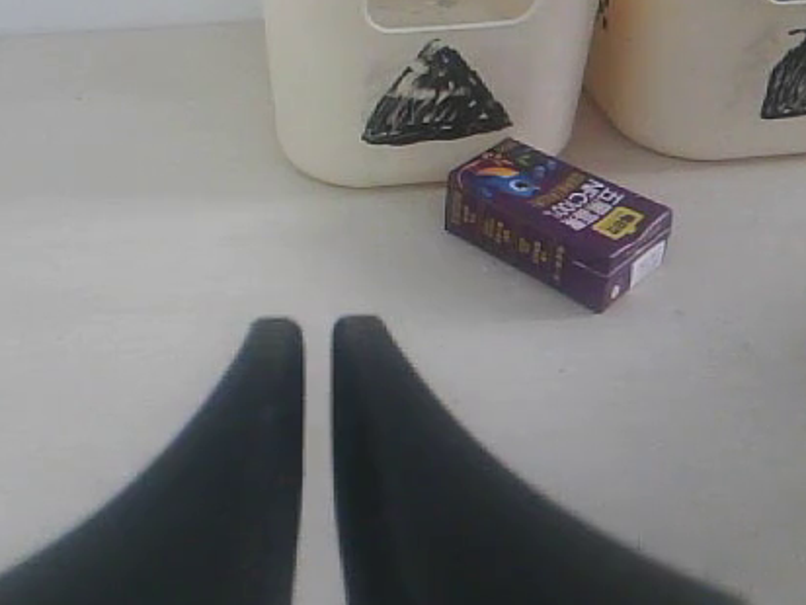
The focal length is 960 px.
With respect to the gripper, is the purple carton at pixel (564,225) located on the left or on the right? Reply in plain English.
Relative to the gripper, the purple carton at pixel (564,225) is on the right.
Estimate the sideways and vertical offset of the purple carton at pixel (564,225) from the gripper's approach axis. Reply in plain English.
To line the gripper up with the purple carton at pixel (564,225) in its own frame, it should move 0.100 m right and 0.092 m down.
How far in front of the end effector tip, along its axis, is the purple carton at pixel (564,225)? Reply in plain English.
For the fingertips to be even with the purple carton at pixel (564,225), the arm must advance 0.264 m.
